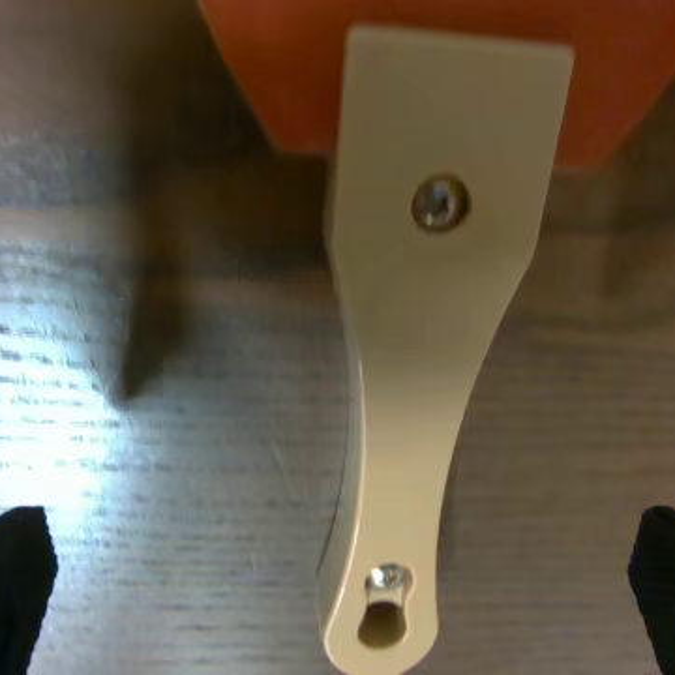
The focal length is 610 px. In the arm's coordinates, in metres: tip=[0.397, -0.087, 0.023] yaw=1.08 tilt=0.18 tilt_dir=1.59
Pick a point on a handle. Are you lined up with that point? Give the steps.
Handle: pixel (344, 600)
Where the gripper would land: (311, 448)
Offset right in the picture ≈ 0.005 m
Offset up in the picture ≈ -0.028 m
Picture right, in the arm's axes = (cos(yaw), sin(yaw)) = (cos(1.08), sin(1.08)) = (0.471, 0.882)
Picture up, in the arm's axes = (-sin(yaw), cos(yaw)) = (-0.882, 0.471)
Move = offset right × picture right + offset up × picture up = 0.005 × (0.471, 0.882) + (-0.028) × (-0.882, 0.471) = (0.027, -0.009) m
New position = tip + move = (0.397, -0.087) + (0.027, -0.009) = (0.424, -0.096) m
Length of the move = √(0.027² + (-0.009)²) = 0.028 m
Lined up (within 0.02 m)? 0.028 ≥ 0.02, so no
